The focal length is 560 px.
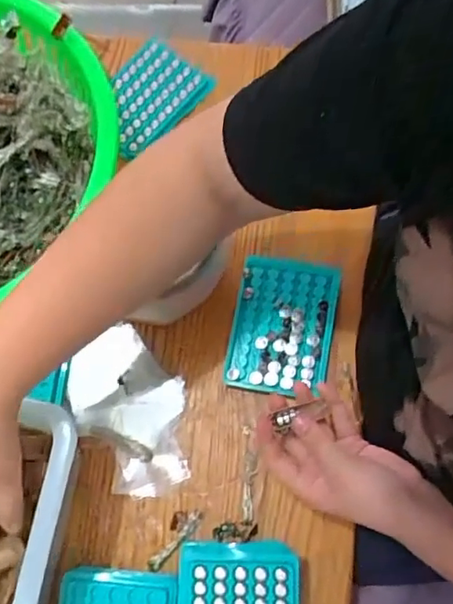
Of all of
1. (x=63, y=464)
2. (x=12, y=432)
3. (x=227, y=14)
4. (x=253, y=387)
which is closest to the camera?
(x=12, y=432)

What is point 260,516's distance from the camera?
0.488 metres

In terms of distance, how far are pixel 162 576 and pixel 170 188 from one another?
1.075 ft

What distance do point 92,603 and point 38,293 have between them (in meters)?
0.269

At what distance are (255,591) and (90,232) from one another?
29.4cm

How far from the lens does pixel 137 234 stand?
39.0 cm

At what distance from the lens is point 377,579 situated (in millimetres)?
540

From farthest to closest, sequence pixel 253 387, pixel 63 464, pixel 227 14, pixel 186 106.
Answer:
pixel 227 14, pixel 186 106, pixel 253 387, pixel 63 464

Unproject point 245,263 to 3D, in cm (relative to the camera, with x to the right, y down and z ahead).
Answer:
(1.9, -3.7, 56.0)

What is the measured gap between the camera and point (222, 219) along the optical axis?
1.353 ft

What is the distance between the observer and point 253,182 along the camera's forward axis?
0.374 m

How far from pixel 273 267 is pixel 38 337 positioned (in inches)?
10.07

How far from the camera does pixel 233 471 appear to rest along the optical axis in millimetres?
510

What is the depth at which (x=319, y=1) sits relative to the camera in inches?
31.59

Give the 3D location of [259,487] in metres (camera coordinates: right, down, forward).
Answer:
(0.031, 0.171, 0.496)

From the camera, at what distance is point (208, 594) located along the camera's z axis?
411mm

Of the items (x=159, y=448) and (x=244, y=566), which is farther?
(x=159, y=448)

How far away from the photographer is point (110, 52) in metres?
0.675

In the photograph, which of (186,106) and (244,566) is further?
(186,106)

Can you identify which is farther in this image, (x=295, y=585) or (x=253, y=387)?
(x=253, y=387)

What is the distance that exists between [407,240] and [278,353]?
21.8cm

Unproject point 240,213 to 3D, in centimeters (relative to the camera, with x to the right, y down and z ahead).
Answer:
(1.1, -6.4, 41.8)

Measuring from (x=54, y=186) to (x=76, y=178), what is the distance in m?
0.023
